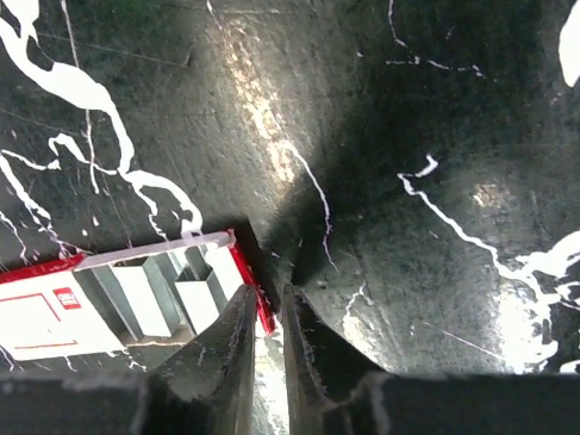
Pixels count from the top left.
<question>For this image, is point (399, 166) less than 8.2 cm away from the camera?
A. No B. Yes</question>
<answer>A. No</answer>
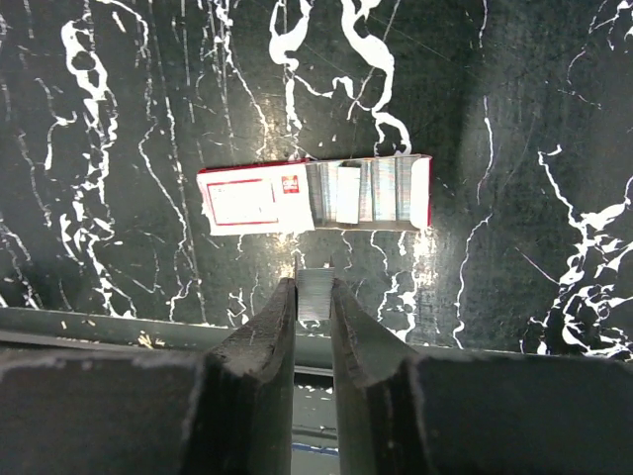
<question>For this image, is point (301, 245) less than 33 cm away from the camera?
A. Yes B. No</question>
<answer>A. Yes</answer>
